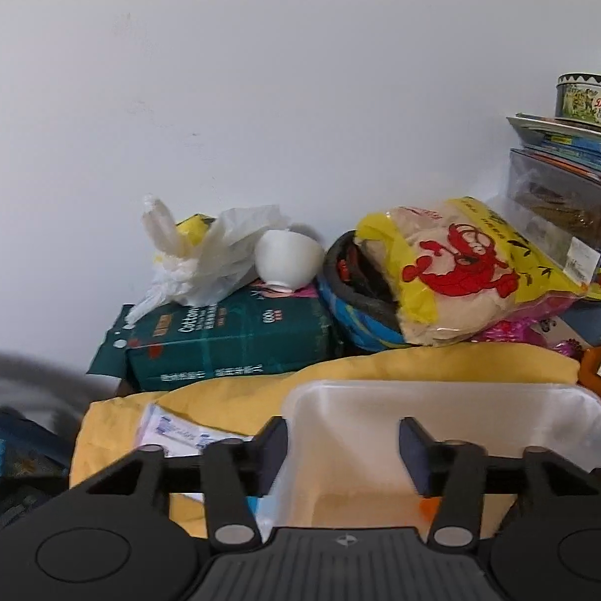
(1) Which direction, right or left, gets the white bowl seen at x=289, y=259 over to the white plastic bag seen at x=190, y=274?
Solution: Left.
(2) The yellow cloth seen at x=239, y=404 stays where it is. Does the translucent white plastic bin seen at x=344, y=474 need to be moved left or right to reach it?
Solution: Left.
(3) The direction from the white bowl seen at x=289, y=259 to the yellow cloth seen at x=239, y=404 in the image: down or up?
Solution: Down.
